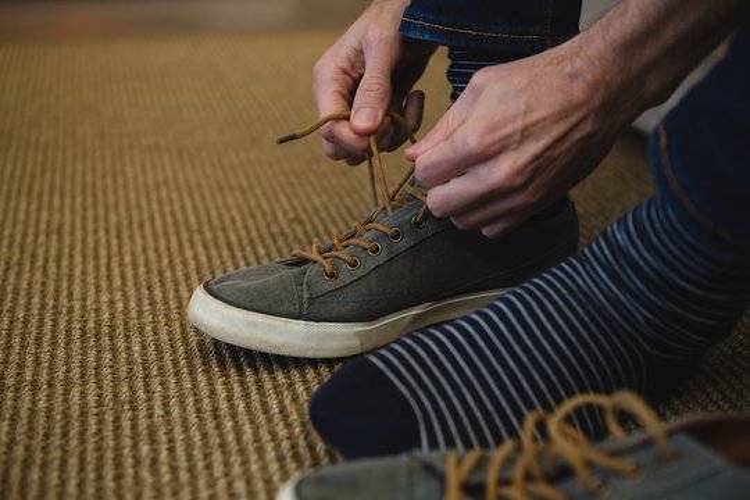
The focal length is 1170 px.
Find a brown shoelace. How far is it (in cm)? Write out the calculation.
Position in the image: (377, 199)
Edge pixels: (335, 277), (389, 113)
Span in the image = √((389 − 335)² + (277 − 113)²) = 173 px
Actual span ≈ 12.3 cm
Depth = focal length × actual span ÷ span in the image = 1170 × 12.3 ÷ 173 = 83.2 cm
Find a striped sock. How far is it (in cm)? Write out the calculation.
Position in the image: (543, 343)
Edge pixels: (322, 435), (743, 260)
Span in the image = √((743 − 322)² + (435 − 260)²) = 456 px
Actual span ≈ 27.4 cm
Depth = focal length × actual span ÷ span in the image = 1170 × 27.4 ÷ 456 = 70.3 cm
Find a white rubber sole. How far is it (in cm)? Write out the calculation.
Position in the image: (321, 332)
Edge pixels: (193, 324), (504, 290)
Span in the image = √((504 − 193)² + (324 − 290)²) = 313 px
Actual span ≈ 21.5 cm
Depth = focal length × actual span ÷ span in the image = 1170 × 21.5 ÷ 313 = 80.4 cm
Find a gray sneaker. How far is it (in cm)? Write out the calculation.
Position in the image: (377, 281)
Edge pixels: (196, 325), (577, 231)
Span in the image = √((577 − 196)² + (325 − 231)²) = 392 px
Actual span ≈ 27.3 cm
Depth = focal length × actual span ÷ span in the image = 1170 × 27.3 ÷ 392 = 81.5 cm
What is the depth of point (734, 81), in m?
0.633
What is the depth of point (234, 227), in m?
1.073
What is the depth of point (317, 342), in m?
0.805
